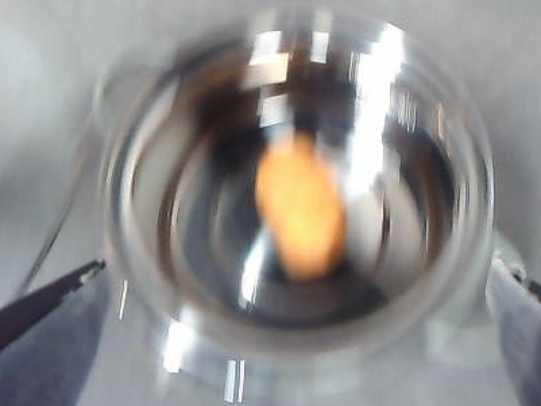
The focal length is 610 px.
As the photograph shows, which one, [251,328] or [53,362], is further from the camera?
[251,328]

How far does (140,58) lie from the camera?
562 millimetres

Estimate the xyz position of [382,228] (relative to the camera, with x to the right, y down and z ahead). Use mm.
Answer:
(81, 19, 437)

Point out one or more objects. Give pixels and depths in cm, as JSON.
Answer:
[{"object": "pot", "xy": [462, 176], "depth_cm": 36.4}, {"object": "potato", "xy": [300, 205], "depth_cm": 43.4}]

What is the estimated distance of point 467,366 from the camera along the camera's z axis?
0.452 m

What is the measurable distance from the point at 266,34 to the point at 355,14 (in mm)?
197

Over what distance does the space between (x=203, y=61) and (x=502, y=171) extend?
266 millimetres

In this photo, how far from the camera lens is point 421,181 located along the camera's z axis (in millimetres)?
409

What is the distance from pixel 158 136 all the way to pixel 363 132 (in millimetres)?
143

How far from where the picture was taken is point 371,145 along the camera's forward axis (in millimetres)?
434

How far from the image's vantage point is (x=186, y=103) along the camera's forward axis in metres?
0.402

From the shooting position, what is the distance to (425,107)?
377 mm

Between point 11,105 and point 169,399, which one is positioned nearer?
point 169,399

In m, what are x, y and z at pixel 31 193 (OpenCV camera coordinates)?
(-0.199, -0.009, 0.526)

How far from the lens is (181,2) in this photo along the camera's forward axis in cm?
58.0

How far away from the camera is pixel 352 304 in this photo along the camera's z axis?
1.365ft

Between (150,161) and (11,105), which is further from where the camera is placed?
(11,105)

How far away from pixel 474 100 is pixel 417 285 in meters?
0.236
